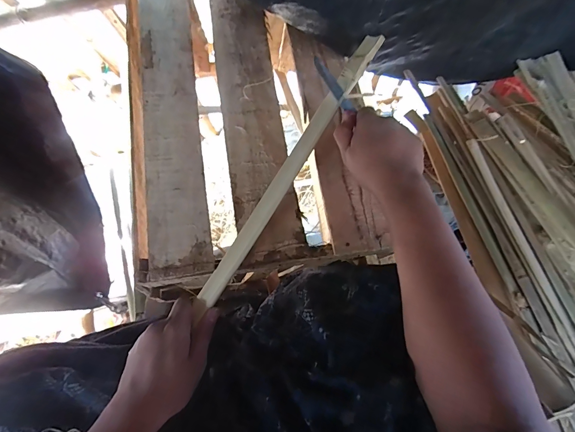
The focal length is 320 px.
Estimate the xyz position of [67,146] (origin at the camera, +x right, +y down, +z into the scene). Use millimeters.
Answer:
(-509, -161, 734)

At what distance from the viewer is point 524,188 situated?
552 millimetres

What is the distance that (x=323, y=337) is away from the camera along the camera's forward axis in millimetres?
331

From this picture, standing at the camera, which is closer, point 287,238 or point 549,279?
point 287,238

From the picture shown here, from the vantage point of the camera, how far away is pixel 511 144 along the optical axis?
1.880 feet

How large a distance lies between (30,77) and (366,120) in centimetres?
64.0

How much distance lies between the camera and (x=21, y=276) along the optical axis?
2.354 ft

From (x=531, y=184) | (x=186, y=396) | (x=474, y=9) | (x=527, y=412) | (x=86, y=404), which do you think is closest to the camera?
(x=527, y=412)

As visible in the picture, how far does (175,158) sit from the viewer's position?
0.428 m

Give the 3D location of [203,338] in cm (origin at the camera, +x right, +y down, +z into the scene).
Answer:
(-9.2, 13.5, 34.9)

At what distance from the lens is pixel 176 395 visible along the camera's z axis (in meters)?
0.321

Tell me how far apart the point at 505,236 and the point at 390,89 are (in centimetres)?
92.0

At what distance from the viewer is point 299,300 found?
0.399 metres

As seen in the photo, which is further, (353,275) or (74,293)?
(74,293)

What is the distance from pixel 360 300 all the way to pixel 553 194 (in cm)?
44.2

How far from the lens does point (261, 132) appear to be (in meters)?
0.454

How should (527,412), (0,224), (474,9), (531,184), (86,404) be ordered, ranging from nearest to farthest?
1. (527,412)
2. (86,404)
3. (474,9)
4. (531,184)
5. (0,224)

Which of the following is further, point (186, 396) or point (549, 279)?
point (549, 279)

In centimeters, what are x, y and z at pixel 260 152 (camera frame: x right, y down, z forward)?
(-3.7, -8.9, 44.4)

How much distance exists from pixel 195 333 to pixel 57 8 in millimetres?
708

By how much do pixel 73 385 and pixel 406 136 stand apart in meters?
0.491

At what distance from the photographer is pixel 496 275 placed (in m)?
0.521

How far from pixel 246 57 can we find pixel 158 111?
6.15 inches
